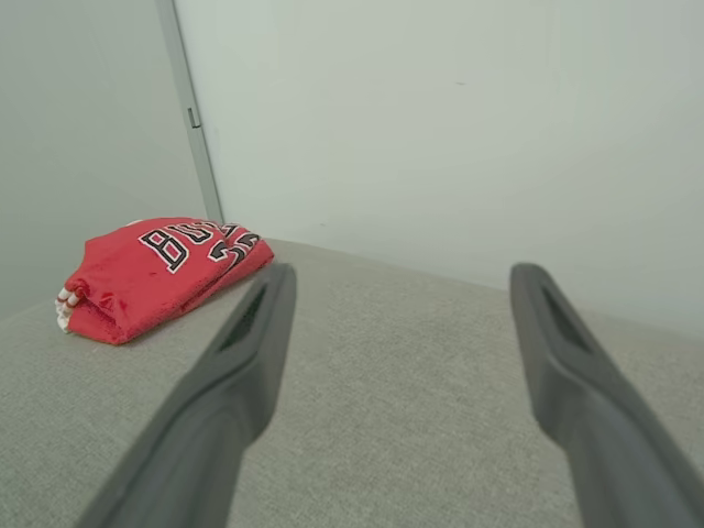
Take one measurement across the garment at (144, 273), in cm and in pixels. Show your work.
Real size ≈ 18.6 cm
Endpoints: (58, 316), (241, 226)
Apparent size = sqrt((241 - 58)^2 + (316 - 226)^2) = 204 px
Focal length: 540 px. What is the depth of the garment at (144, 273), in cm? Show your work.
Distance from the camera = focal length * real size / apparent size = 540 * 18.6 / 204 = 49.2 cm
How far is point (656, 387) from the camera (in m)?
0.34
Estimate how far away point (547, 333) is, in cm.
8.5
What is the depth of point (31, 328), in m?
0.48
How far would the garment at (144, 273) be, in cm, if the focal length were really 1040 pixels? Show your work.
Distance from the camera = focal length * real size / apparent size = 1040 * 18.6 / 204 = 94.8 cm
